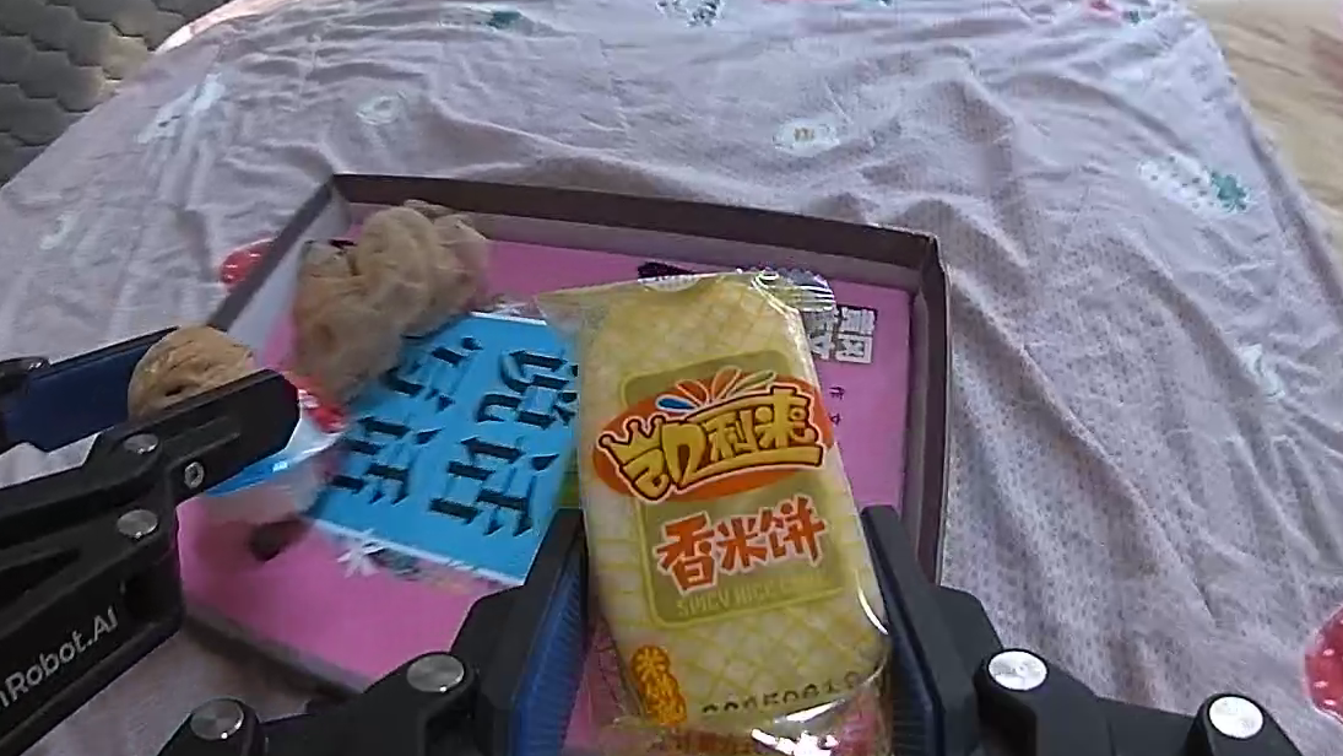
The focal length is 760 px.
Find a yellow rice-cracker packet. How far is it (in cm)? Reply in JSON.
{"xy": [725, 541], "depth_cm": 10.1}
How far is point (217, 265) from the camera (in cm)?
34.7
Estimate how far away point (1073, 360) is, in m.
0.299
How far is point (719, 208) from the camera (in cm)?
32.6
